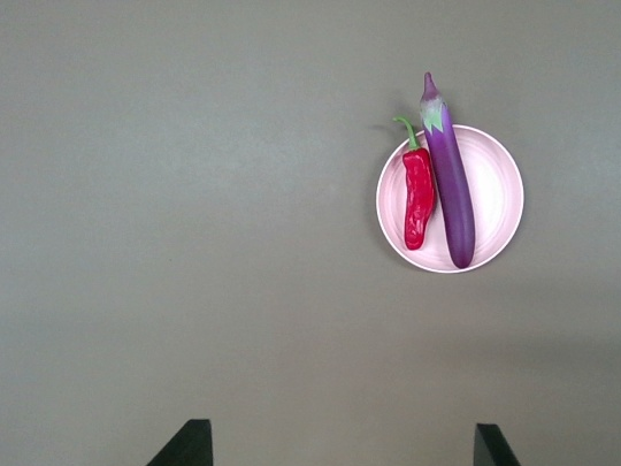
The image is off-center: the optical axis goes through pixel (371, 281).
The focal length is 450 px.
**Estimate the offset from the camera to the chili in mm, expressed along x right, y up, z forward.**
(61, 110, 597)

**In the camera's frame, with x right, y up, z forward, what is the (x, y, z) position of the eggplant in mm?**
(103, 126, 577)

